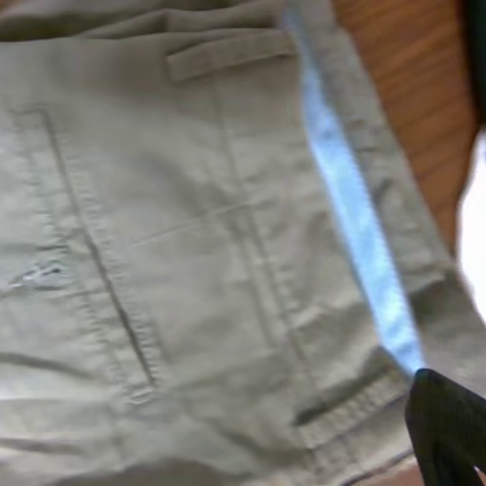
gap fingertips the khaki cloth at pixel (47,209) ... 5.8 in
